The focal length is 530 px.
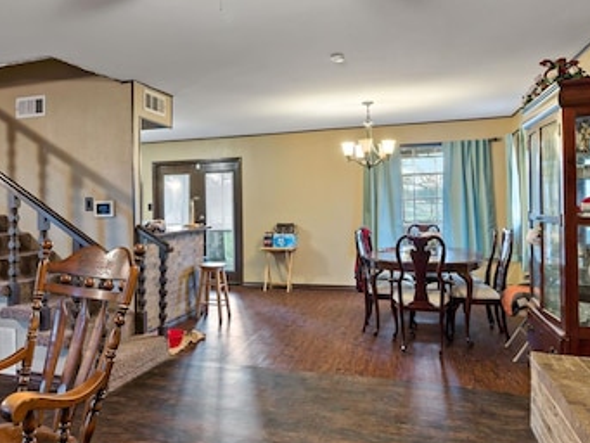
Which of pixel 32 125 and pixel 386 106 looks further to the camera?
pixel 386 106

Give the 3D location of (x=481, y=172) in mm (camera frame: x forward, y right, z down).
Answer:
(7371, 2411, -685)

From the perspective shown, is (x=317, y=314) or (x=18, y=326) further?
(x=317, y=314)

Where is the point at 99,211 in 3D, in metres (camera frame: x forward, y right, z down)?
(4.54, -1.76, -0.08)

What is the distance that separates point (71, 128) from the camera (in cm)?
458

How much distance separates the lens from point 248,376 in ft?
13.0

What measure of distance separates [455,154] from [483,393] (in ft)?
14.1

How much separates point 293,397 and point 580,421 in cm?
174

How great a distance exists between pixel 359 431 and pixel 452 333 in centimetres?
230

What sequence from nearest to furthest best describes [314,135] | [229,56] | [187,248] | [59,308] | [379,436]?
1. [59,308]
2. [379,436]
3. [229,56]
4. [187,248]
5. [314,135]

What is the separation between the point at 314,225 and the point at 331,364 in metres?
3.83

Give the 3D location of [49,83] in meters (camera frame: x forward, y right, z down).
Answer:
(4.58, -2.31, -1.29)

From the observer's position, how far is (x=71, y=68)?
14.7 feet

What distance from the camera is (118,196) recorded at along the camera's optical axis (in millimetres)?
4510

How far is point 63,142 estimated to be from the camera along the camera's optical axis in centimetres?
462

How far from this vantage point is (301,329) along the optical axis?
5483 millimetres

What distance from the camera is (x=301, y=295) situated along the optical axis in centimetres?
755

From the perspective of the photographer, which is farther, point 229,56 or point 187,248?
point 187,248

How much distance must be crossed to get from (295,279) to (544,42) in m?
5.04

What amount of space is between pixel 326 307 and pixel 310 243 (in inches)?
60.2

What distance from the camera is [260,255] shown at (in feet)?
26.9

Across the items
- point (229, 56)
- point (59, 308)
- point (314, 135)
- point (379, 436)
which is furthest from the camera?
point (314, 135)

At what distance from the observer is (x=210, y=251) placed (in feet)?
27.6
